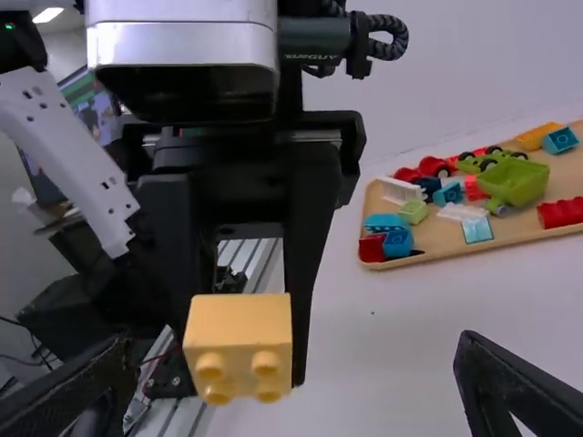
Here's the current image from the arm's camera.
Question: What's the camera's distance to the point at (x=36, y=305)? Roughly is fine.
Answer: The camera is 154 cm from the point at (x=36, y=305).

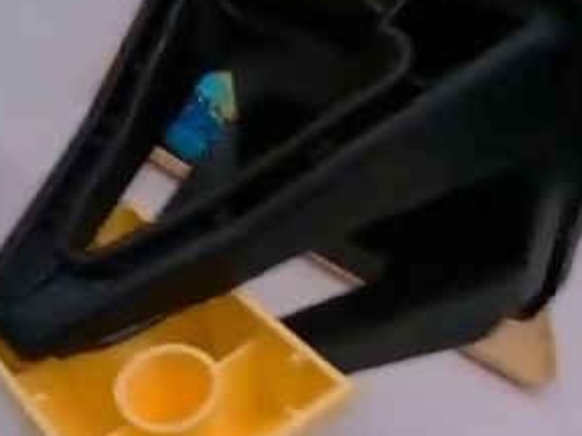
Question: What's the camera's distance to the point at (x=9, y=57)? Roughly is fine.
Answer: The camera is 49 cm from the point at (x=9, y=57).

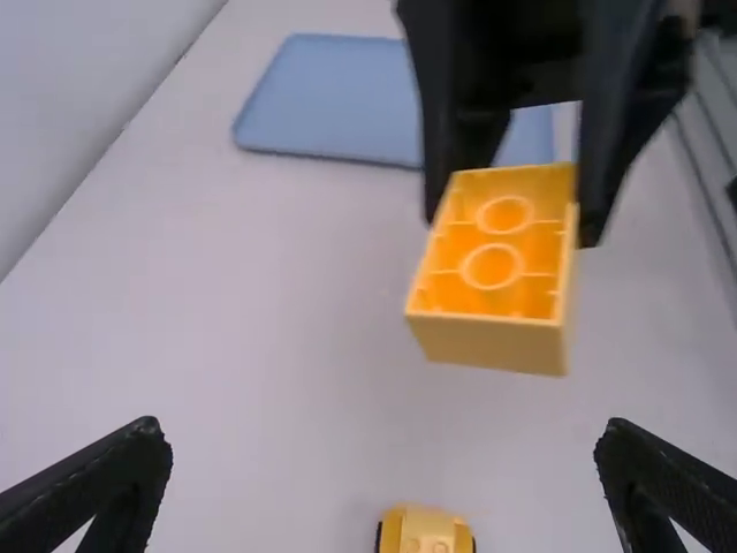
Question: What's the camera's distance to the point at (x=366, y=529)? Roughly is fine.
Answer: The camera is 30 cm from the point at (x=366, y=529).

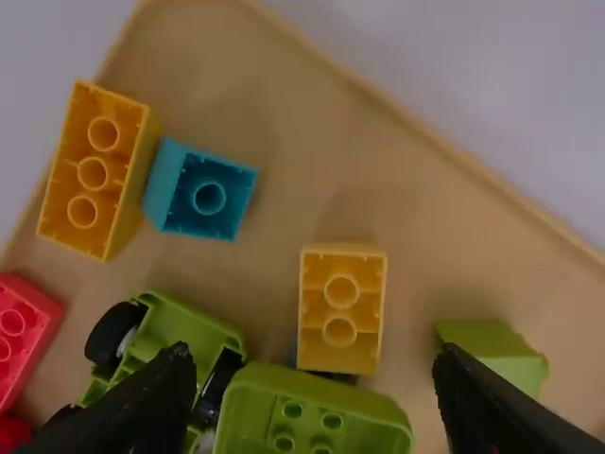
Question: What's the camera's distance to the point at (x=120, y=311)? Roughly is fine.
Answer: The camera is 16 cm from the point at (x=120, y=311).

